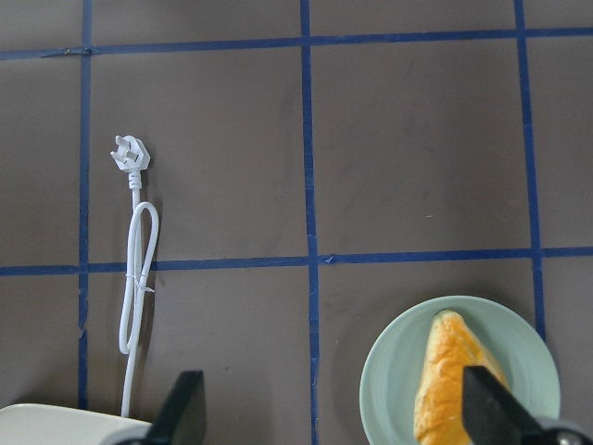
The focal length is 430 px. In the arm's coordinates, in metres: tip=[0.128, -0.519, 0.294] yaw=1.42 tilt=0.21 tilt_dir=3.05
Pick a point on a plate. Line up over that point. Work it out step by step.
Plate: at (389, 370)
Going straight down, the gripper lands at: (316, 309)
Error right in the image ≈ 0.074 m
Error up in the image ≈ -0.063 m
Image right, in the arm's axes = (cos(yaw), sin(yaw)) = (cos(1.42), sin(1.42)) = (0.150, 0.989)
Image up, in the arm's axes = (-sin(yaw), cos(yaw)) = (-0.989, 0.150)
Move = error right × image right + error up × image up = 0.074 × (0.150, 0.989) + (-0.063) × (-0.989, 0.150) = (0.073, 0.064) m
Goal = tip + move = (0.128, -0.519) + (0.073, 0.064) = (0.201, -0.455) m
Distance to move = √(0.073² + 0.064²) = 0.097 m
Lined up to begin with (within 0.02 m)? 0.097 ≥ 0.02, so no
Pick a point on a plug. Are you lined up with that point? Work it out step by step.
Plug: at (128, 153)
Going straight down, the gripper lands at: (316, 309)
Error right in the image ≈ -0.189 m
Error up in the image ≈ 0.164 m
Image right, in the arm's axes = (cos(yaw), sin(yaw)) = (cos(1.42), sin(1.42)) = (0.150, 0.989)
Image up, in the arm's axes = (-sin(yaw), cos(yaw)) = (-0.989, 0.150)
Move = error right × image right + error up × image up = -0.189 × (0.150, 0.989) + 0.164 × (-0.989, 0.150) = (-0.191, -0.162) m
Goal = tip + move = (0.128, -0.519) + (-0.191, -0.162) = (-0.063, -0.681) m
Distance to move = √((-0.191)² + (-0.162)²) = 0.250 m
Lined up (within 0.02 m)? 0.250 ≥ 0.02, so no
